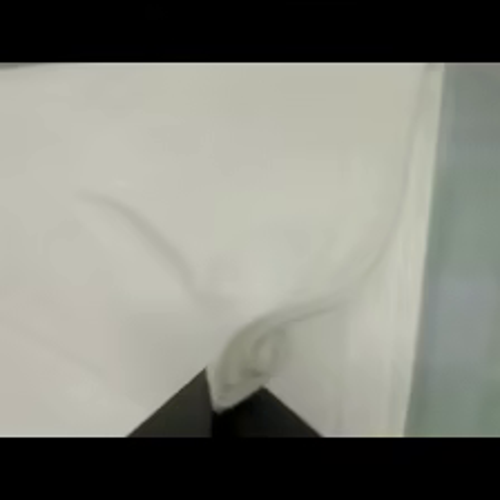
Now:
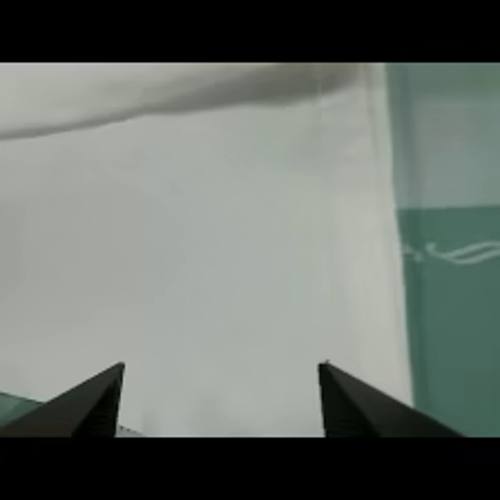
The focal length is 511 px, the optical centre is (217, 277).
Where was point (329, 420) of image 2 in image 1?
on the gripper
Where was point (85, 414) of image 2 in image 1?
on the gripper
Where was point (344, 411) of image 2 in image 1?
on the gripper
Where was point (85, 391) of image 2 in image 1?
on the gripper
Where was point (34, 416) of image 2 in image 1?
on the gripper
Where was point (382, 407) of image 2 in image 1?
on the gripper
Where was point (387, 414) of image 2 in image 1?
on the gripper
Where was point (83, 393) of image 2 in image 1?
on the gripper
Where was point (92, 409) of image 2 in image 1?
on the gripper
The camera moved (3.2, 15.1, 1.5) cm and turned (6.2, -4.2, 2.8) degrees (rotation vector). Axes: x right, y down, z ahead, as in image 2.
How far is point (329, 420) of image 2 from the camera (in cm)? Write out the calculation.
Same point in image 1: it moves with the camera, so can't triangulate
Depth by eye ~ 18.4 cm
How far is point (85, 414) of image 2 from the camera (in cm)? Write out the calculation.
Same point in image 1: it moves with the camera, so can't triangulate
Depth by eye ~ 15.1 cm
